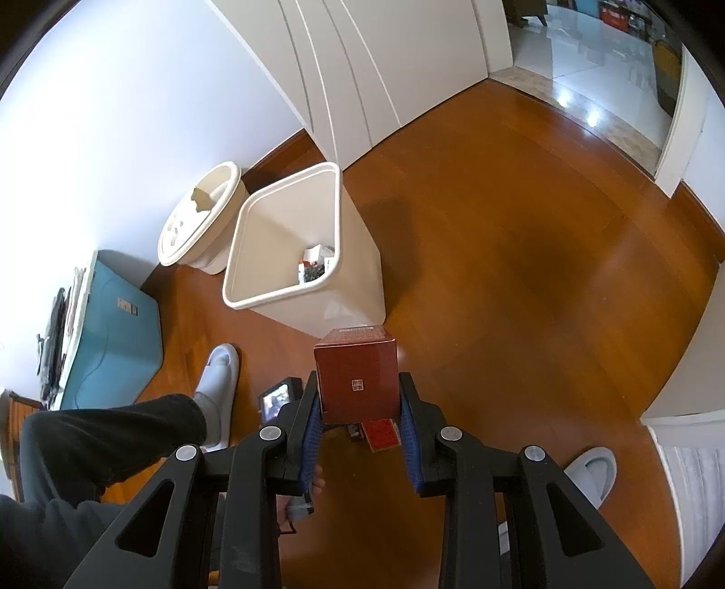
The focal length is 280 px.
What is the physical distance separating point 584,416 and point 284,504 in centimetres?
51.0

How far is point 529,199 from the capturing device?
529mm

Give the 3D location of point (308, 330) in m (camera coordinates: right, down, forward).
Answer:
(-0.101, 0.037, 0.542)

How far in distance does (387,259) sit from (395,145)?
0.409m

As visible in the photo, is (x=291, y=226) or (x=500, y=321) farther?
(x=291, y=226)

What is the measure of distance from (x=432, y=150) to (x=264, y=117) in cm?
56.4

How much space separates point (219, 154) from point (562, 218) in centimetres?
102.5

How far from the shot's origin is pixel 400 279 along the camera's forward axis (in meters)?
0.583

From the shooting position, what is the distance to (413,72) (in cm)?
60.4

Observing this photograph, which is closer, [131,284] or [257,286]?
[257,286]

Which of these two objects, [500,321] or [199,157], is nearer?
[500,321]

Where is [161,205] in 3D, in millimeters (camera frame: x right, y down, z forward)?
(-710, -376, 760)

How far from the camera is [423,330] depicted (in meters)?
0.529

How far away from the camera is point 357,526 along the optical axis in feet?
1.424

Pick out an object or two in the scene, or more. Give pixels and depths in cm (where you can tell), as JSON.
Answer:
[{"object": "red box", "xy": [356, 378]}, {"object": "white bin", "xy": [290, 253], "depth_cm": 58.9}]

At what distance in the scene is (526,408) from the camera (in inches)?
16.10

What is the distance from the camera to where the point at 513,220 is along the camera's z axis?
529 mm

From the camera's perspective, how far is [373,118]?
0.675m
